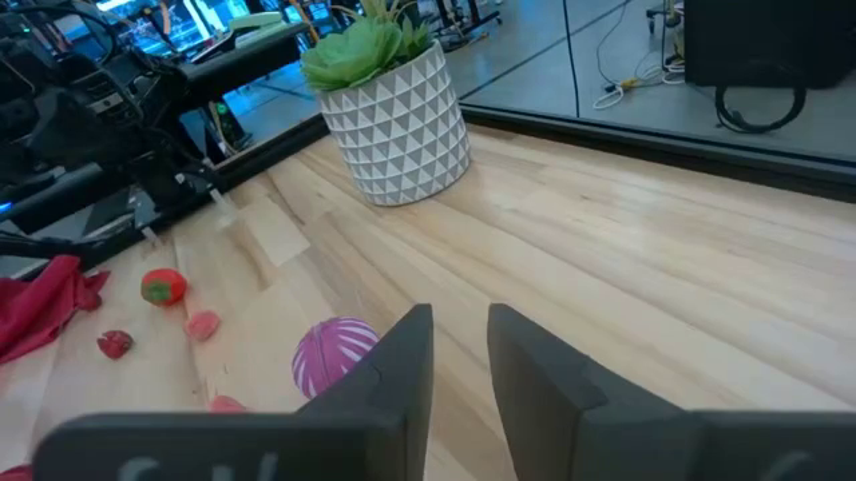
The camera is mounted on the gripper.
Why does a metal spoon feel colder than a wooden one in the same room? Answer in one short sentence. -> Metal conducts heat away from your hand faster than wood does.
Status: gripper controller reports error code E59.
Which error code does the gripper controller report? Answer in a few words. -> Error code E59
Left or right of the gripper: the purple ball at column 336, row 353? -> left
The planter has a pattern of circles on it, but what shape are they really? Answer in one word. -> Triangles
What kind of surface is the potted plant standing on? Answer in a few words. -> A light wooden tabletop
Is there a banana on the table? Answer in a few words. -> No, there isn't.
